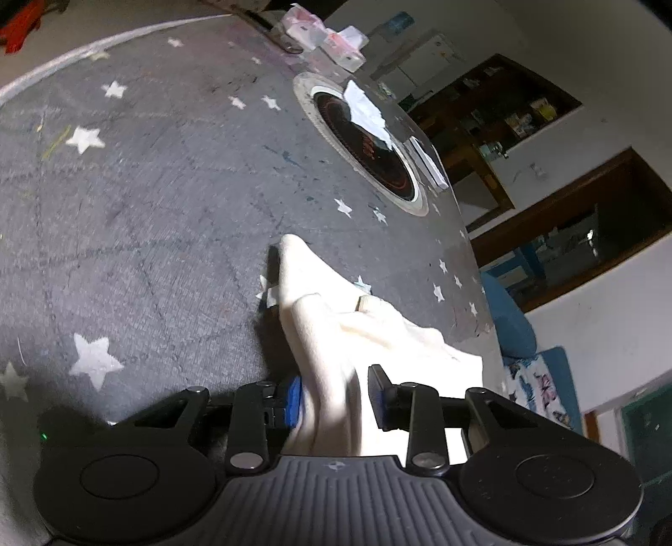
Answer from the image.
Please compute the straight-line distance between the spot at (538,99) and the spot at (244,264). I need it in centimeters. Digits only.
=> 393
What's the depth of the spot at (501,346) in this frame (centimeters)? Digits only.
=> 143
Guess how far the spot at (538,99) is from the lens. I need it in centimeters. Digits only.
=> 246
